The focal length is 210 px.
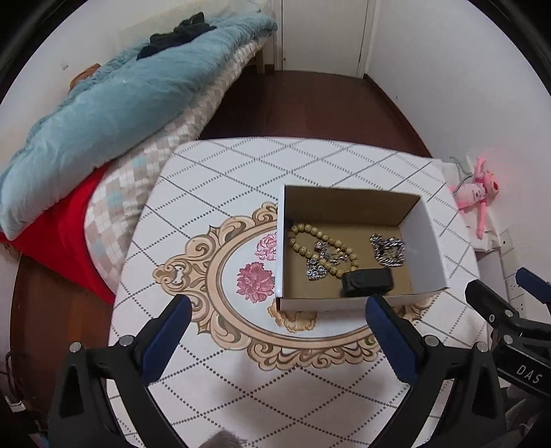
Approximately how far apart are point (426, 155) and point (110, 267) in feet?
4.75

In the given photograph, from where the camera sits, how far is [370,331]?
0.21m

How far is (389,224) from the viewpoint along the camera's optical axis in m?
0.27

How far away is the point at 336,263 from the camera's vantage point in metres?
0.24

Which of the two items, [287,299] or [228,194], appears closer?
[287,299]

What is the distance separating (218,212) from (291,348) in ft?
0.65

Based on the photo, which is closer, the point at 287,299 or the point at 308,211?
the point at 287,299

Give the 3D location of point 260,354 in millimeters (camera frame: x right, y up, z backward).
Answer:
(-18, -127, -197)

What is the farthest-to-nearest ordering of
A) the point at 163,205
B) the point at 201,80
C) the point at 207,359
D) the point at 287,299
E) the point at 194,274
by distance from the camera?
the point at 201,80 → the point at 163,205 → the point at 194,274 → the point at 207,359 → the point at 287,299

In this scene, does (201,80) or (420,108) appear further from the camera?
(420,108)

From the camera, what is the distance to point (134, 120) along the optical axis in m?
0.28

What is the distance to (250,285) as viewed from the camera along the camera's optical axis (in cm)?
23.5

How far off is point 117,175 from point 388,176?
480 millimetres

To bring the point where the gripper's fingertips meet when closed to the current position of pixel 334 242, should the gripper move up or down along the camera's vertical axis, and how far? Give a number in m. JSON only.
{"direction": "up", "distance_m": 0.025}

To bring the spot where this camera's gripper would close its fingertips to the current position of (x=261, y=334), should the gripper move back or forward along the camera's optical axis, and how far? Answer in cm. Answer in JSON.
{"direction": "forward", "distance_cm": 7.7}

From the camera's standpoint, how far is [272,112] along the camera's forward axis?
1.20m

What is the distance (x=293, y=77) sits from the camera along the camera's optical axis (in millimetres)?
1569

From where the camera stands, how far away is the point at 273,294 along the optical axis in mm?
230

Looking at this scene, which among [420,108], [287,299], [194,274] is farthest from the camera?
[420,108]

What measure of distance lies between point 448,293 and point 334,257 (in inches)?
7.34

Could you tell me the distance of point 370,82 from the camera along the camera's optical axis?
60.96 inches

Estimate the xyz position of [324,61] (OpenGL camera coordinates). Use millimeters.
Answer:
(470, 1726, -1554)

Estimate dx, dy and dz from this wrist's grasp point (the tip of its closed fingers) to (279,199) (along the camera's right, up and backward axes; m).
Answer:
(0.002, 0.069, -0.076)

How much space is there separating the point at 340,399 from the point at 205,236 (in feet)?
0.84

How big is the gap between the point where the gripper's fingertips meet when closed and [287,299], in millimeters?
38

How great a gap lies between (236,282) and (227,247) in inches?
1.86

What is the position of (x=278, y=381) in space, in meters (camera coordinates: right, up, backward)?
(0.001, -0.154, -0.183)
